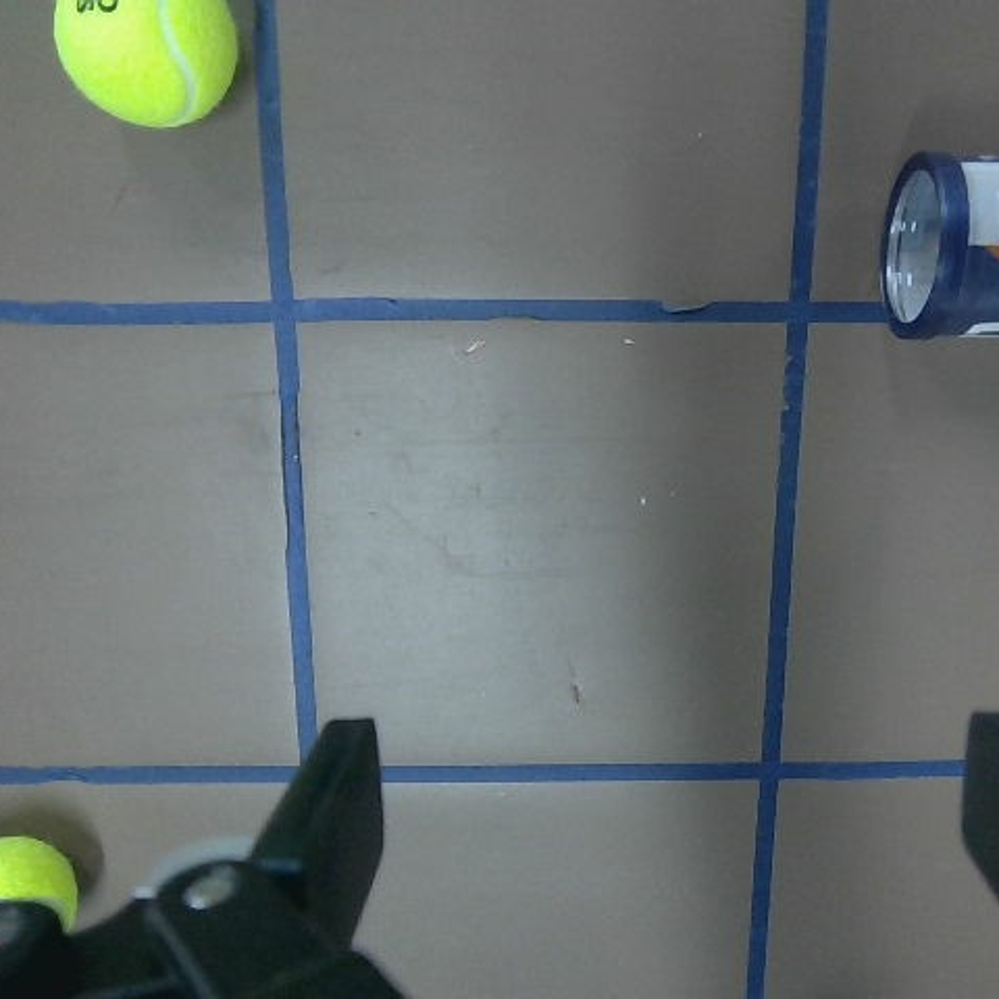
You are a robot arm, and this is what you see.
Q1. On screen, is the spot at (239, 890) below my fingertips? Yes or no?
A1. yes

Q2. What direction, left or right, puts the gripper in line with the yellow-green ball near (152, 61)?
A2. left

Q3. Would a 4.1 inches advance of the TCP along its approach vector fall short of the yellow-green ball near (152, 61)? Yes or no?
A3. yes

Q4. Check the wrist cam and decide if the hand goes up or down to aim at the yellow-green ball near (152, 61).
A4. up

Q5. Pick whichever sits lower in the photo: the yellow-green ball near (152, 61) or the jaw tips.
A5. the jaw tips

